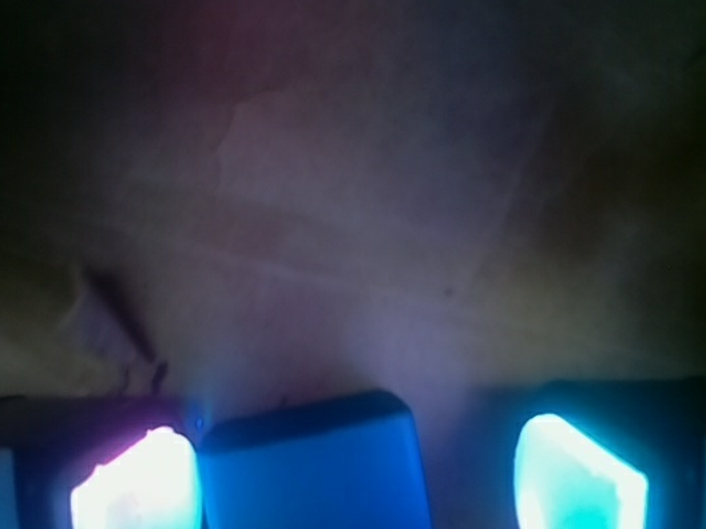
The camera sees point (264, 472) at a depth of 6.0 cm.
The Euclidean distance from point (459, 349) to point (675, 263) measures 5.0 cm.
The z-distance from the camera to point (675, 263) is 8.5 cm.
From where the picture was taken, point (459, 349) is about 7.4 cm away.
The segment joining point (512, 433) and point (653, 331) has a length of 3.6 cm.
